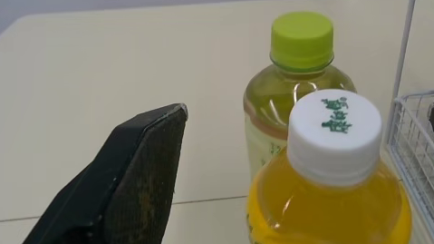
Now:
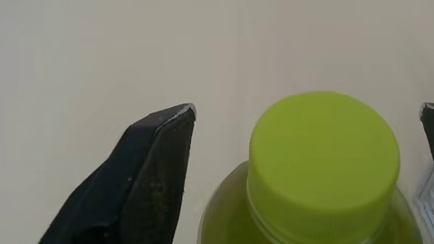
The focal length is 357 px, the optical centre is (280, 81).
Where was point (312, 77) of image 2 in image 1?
hidden
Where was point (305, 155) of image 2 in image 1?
[291, 29]
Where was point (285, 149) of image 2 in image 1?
[283, 28]
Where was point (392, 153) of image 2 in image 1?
[325, 27]
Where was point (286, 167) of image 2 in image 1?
[283, 32]
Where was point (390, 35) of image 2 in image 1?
[373, 47]
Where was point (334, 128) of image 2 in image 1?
[303, 22]
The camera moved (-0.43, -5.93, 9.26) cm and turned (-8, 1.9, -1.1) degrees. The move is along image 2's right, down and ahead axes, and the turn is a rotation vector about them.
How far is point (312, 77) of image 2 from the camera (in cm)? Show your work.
In image 1: hidden, so can't triangulate
Depth ≈ 31.2 cm
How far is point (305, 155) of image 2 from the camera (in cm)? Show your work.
In image 1: (291, 29)
Lens distortion: small
Without the rotation = (291, 29) rotated by (8, -1.9, 1.1) degrees = (281, -23)
Parallax in y = -23 − 155 = -178 px
Pixels from centre = -23 − 81 = -104 px
Depth = (focal length × move down − pixels from centre × move ahead) / parallax = (357 × (-5.93) − (-104) × 9.26) / (-178) = (-2117.01 − (-963.04)) / (-178) = -1153.97 / (-178) = 6.5 cm
